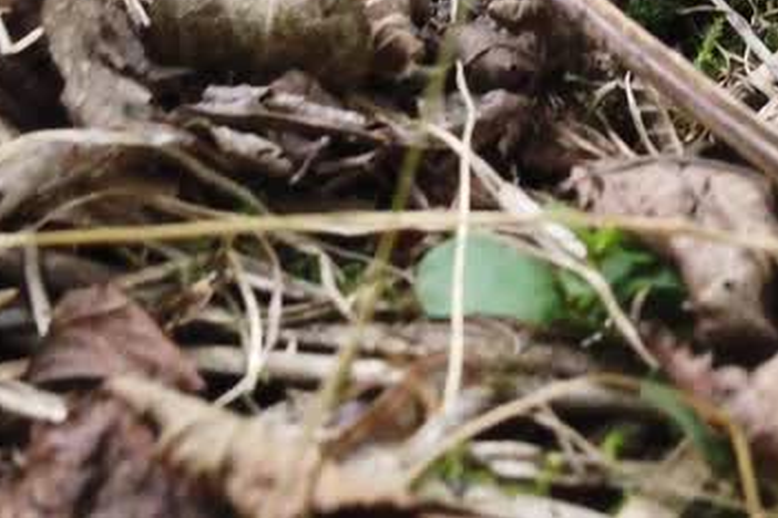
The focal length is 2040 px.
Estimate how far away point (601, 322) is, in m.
0.280
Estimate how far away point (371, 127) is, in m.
0.303
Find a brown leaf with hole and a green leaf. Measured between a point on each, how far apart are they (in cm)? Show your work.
Brown leaf with hole: at (699, 257), depth ~ 27.5 cm
Green leaf: at (490, 282), depth ~ 27.9 cm
Offset in the image plane ~ 2.8 cm
Depth offset = 27.9 - 27.5 = 0.4 cm
Total distance = sqrt(offset in the image plane**2 + depth offset**2) = sqrt(2.8**2 + 0.4**2) = 2.8 cm
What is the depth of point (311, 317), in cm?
28.8
